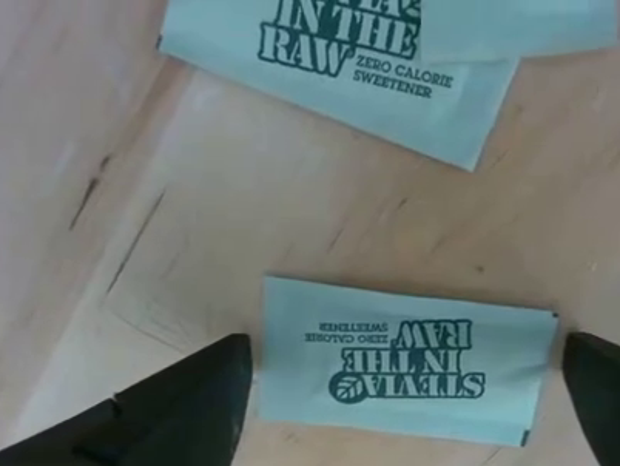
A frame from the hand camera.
left or right of the jaws: the thin paper-like pale green packet @ (x=323, y=53) Answer: Left.
What's the lateral misalignment of the pale green paper sweetener packet @ (x=387, y=363) relative to the jaws? Give it in centimetres. Answer: Just about 0.7 cm to the left.
